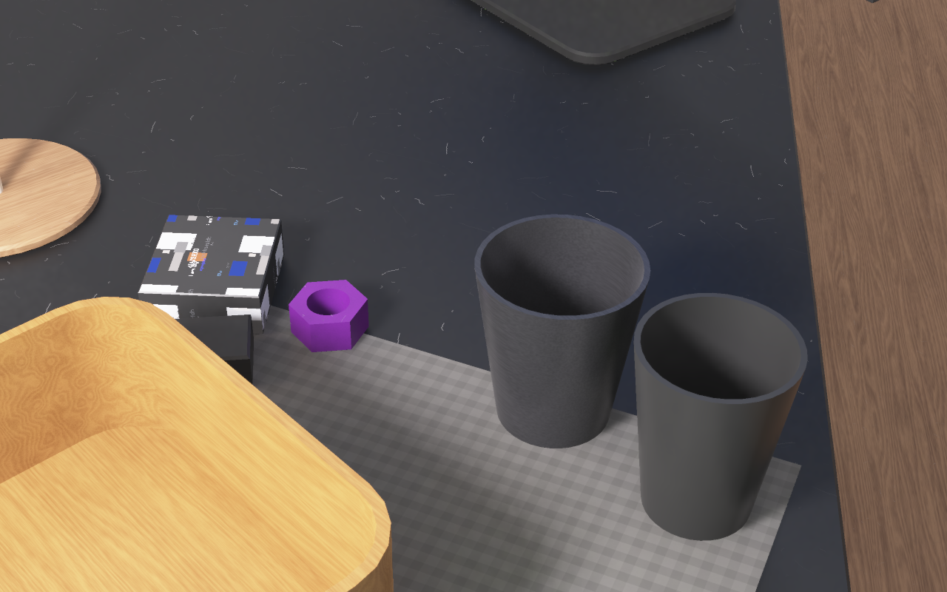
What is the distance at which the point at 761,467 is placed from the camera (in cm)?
64.7

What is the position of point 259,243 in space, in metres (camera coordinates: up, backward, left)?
(0.031, -0.815, 0.125)

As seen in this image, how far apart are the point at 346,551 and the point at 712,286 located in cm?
31.8

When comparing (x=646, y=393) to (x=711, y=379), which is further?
(x=711, y=379)

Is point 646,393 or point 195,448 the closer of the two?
point 646,393

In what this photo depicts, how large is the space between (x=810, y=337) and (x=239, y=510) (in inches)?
13.33

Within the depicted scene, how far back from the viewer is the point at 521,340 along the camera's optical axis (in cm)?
67.1

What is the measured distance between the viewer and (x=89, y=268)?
0.84m

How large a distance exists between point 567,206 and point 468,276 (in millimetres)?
99

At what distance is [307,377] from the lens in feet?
2.51

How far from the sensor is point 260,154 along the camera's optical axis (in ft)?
3.10

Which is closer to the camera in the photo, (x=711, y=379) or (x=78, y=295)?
(x=711, y=379)

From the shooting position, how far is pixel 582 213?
0.89 metres

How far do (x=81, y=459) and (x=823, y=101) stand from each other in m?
1.95

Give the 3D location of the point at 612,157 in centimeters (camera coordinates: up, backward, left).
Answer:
(9.4, -94.6, -9.4)

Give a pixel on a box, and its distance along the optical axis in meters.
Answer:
[215,267], 0.796 meters

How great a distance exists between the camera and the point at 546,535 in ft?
2.21

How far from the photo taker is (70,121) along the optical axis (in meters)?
0.97
